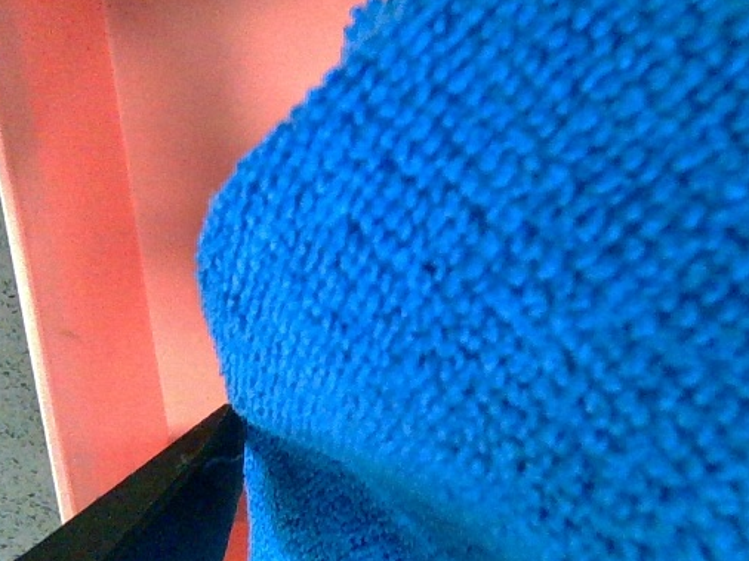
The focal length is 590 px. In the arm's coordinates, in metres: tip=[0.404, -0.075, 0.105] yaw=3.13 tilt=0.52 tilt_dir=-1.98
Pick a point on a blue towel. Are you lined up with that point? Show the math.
Blue towel: at (554, 281)
Going straight down, the gripper lands at: (477, 422)
Gap right in the image: about -0.003 m
Gap up in the image: about 0.026 m
Image right, in the arm's axes = (cos(yaw), sin(yaw)) = (cos(3.13), sin(3.13)) = (-1.000, 0.012)
Image up, in the arm's axes = (-sin(yaw), cos(yaw)) = (-0.012, -1.000)
Move = gap right * image right + gap up * image up = -0.003 * (-1.000, 0.012) + 0.026 * (-0.012, -1.000) = (0.003, -0.026) m
Target = tip + move = (0.404, -0.075) + (0.003, -0.026) = (0.407, -0.101) m
Distance to move = sqrt(0.003^2 + (-0.026)^2) = 0.026 m
Lined up (within 0.02 m)? 0.026 >= 0.02, so no
